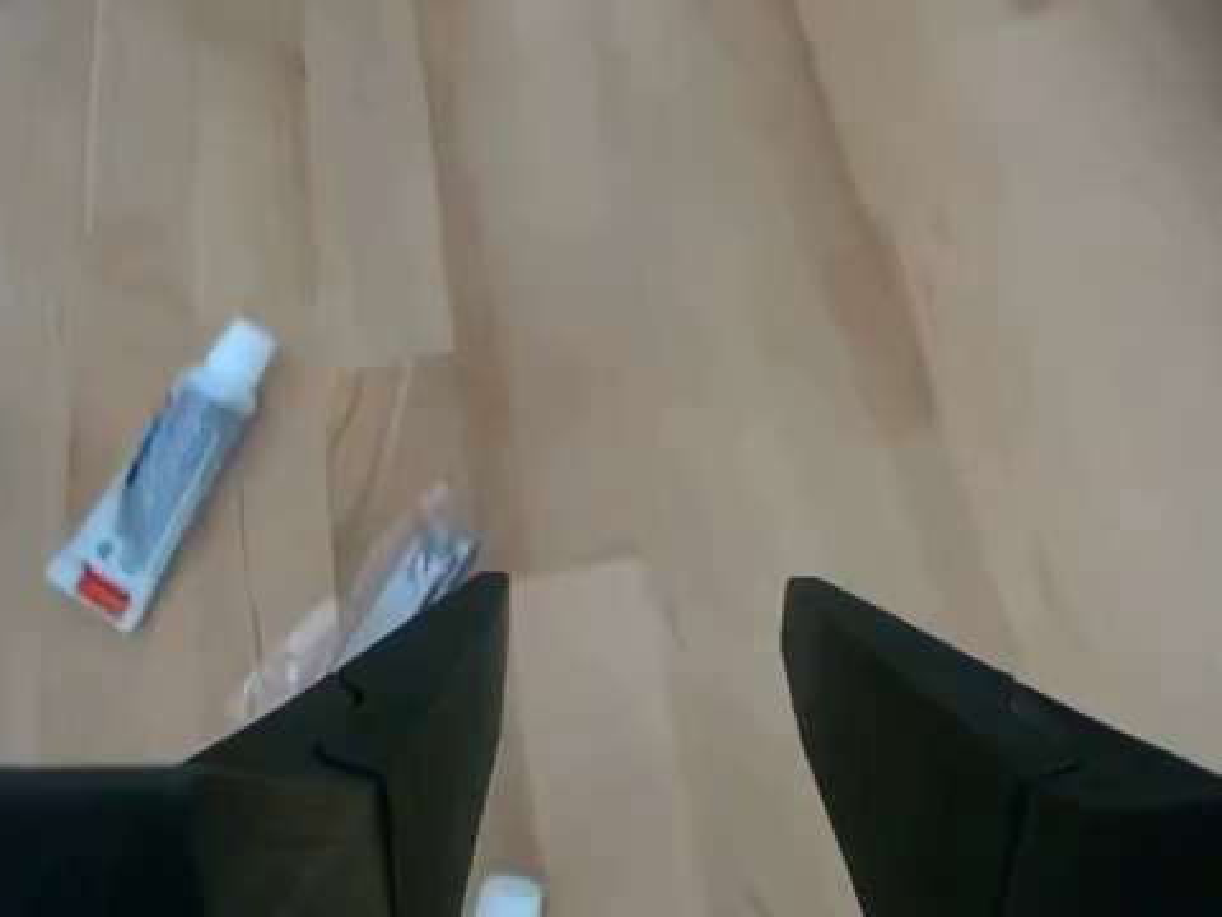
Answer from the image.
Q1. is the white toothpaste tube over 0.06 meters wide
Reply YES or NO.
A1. NO.

